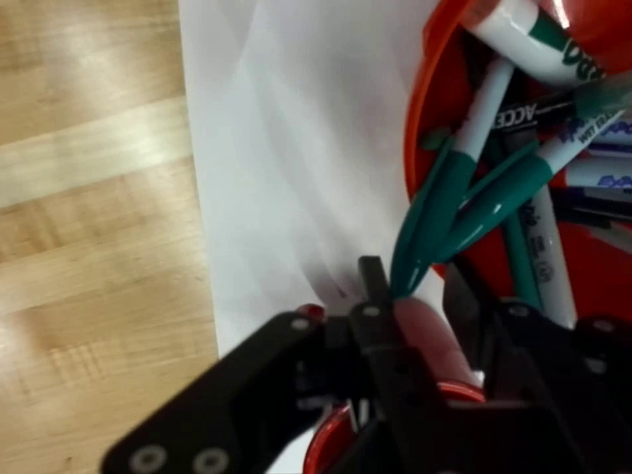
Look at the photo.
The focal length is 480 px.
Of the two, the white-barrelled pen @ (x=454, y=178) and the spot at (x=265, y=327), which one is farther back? the white-barrelled pen @ (x=454, y=178)
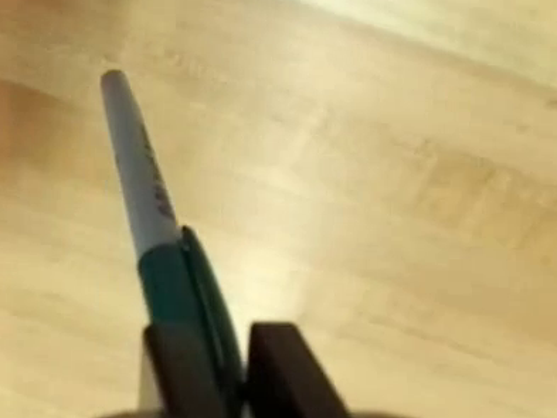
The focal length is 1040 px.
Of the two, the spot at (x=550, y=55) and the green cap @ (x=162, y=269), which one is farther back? the spot at (x=550, y=55)
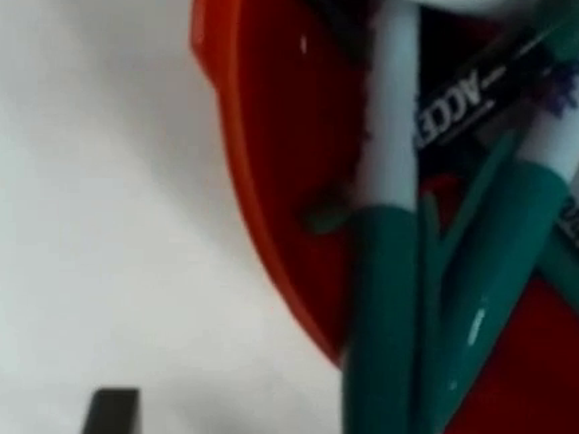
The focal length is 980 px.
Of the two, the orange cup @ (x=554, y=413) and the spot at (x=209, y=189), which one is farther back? the spot at (x=209, y=189)
